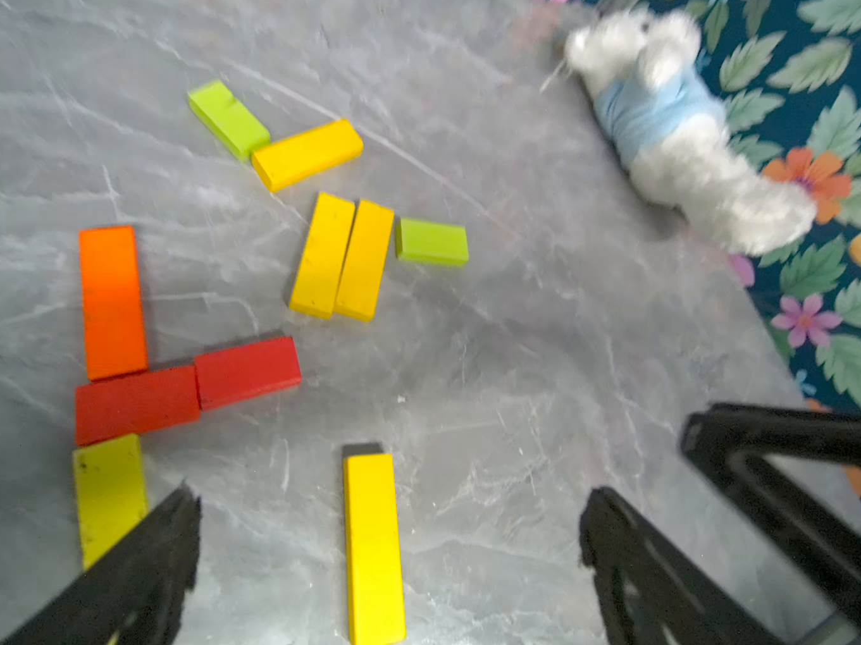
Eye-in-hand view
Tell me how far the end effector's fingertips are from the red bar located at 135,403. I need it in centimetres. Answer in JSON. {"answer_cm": 20.6}
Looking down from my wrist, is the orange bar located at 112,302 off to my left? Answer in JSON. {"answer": true}
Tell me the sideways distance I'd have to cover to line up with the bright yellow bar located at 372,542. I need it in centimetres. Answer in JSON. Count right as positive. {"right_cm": -1.7}
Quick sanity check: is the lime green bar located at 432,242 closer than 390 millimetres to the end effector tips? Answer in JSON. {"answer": true}
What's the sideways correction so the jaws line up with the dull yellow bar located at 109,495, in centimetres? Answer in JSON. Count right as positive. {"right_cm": -14.9}
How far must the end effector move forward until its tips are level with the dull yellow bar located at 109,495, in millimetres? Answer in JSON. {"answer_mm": 83}
